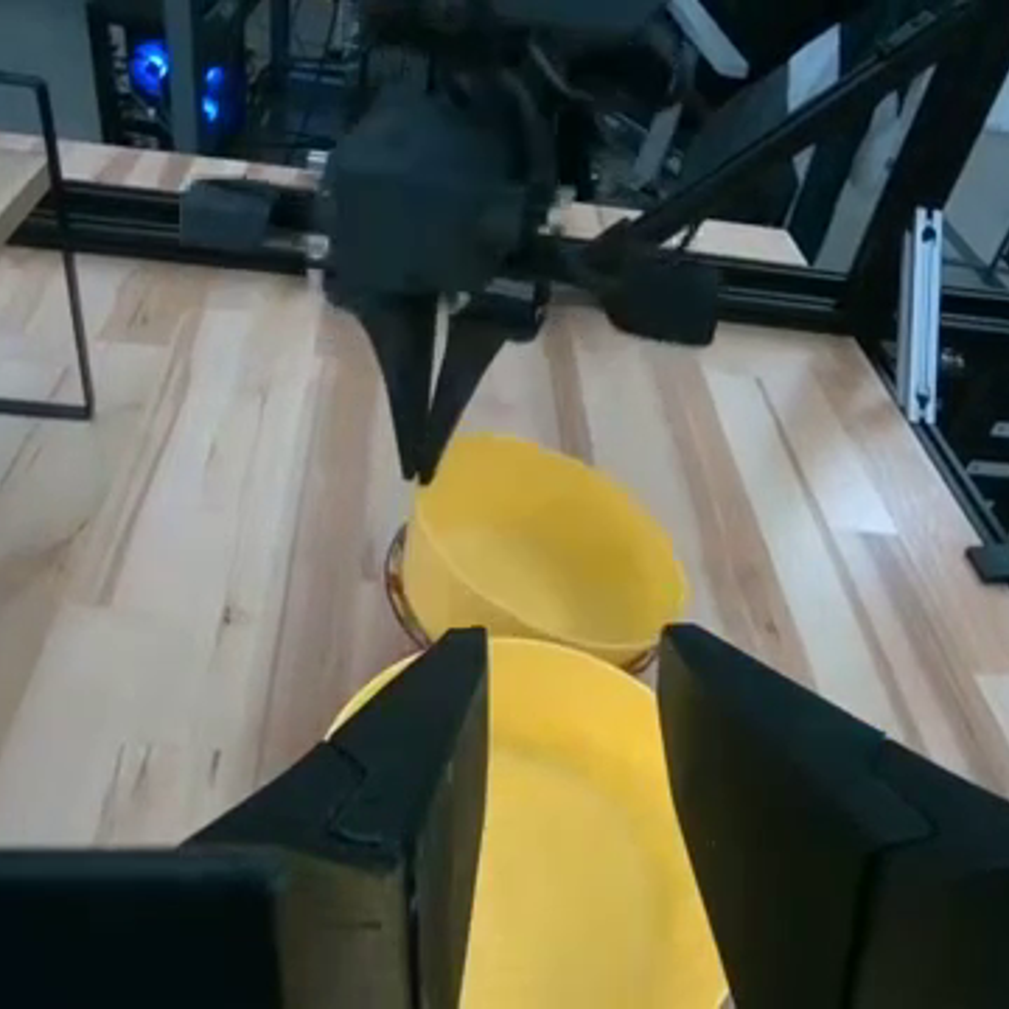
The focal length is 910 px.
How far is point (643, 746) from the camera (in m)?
0.280
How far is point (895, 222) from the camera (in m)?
0.652
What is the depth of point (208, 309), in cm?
60.4
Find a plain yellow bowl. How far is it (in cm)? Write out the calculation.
Pixel: (539, 556)
Opposite edges: (410, 528), (679, 568)
Apparent size = sqrt((679 - 410)^2 + (568 - 528)^2) = 272 px
Actual size: about 11.2 cm
Distance = focal length * actual size / apparent size = 910 * 11.2 / 272 = 37.5 cm
